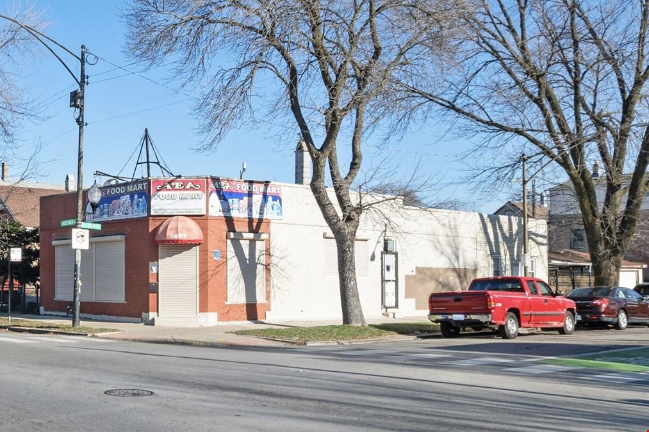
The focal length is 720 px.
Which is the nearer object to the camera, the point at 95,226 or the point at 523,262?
the point at 95,226

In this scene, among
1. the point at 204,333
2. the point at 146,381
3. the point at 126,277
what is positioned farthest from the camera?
the point at 126,277

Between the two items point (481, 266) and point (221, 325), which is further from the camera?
point (481, 266)

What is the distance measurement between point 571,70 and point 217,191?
14593 millimetres

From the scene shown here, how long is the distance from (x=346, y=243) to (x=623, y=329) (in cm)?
1170

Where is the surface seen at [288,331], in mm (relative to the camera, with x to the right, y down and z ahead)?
(-1077, 3462, 21547)

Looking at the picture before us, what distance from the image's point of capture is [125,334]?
21.6 meters

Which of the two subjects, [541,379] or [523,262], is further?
[523,262]

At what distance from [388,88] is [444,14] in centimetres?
278

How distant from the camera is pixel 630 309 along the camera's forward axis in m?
27.2

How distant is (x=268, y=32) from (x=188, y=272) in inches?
351

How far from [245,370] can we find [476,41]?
66.0 feet

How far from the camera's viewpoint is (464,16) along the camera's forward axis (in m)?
24.7

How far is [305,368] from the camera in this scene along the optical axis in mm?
13359

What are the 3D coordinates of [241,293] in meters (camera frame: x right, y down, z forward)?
(-2.96, 2.76, 25.53)

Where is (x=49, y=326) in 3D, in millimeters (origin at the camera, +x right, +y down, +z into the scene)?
(-9045, 3639, 23562)

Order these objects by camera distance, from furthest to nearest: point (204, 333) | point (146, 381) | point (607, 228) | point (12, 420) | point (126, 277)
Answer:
point (607, 228) > point (126, 277) > point (204, 333) > point (146, 381) > point (12, 420)

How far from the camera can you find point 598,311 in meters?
25.8

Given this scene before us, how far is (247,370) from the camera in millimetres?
12961

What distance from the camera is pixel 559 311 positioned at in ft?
76.0

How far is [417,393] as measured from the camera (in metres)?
10.6

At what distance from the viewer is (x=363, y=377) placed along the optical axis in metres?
12.2

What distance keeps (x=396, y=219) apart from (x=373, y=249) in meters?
1.95
